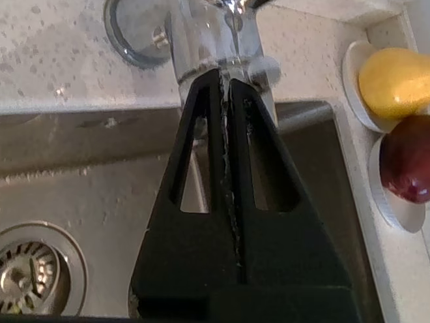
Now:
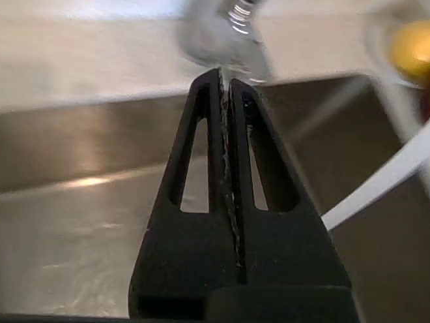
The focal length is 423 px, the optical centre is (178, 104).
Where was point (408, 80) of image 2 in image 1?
[374, 122]
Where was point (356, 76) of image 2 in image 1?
[318, 103]
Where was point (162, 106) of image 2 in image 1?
[53, 126]
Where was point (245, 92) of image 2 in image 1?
on the gripper
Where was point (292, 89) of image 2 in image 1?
hidden
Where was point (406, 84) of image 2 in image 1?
[371, 126]
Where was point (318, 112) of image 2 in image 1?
hidden
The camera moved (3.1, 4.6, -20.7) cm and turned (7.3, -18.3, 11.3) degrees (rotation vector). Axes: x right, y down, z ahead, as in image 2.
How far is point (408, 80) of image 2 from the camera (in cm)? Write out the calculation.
In image 1: (374, 122)
Lens distortion: small
With the camera's turn undone = (374, 122) rotated by (-7.3, 18.3, -11.3) degrees = (583, 123)
Parallax in x = 583 - 408 = 175 px
Pixels from centre = 583 - 178 = 405 px
Depth = (focal length · move right - pixels from centre · move ahead) / parallax = (423 · 3.1 - 405 · (-20.7)) / 175 = (1311.3 - (-8383.5)) / 175 = 9694.8 / 175 = 55.4 cm
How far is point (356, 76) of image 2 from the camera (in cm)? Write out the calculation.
In image 1: (318, 103)
Lens distortion: small
With the camera's turn undone = (318, 103) rotated by (-7.3, 18.3, -11.3) degrees = (495, 114)
Parallax in x = 495 - 356 = 139 px
Pixels from centre = 495 - 178 = 317 px
Depth = (focal length · move right - pixels from centre · move ahead) / parallax = (423 · 3.1 - 317 · (-20.7)) / 139 = (1311.3 - (-6561.9)) / 139 = 7873.2 / 139 = 56.6 cm
